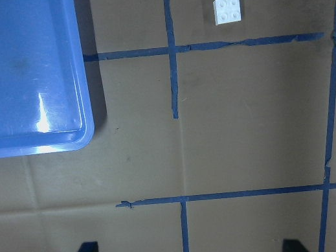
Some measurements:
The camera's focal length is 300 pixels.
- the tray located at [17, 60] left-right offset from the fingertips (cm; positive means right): -23.2
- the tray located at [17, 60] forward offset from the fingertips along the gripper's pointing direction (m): 0.294
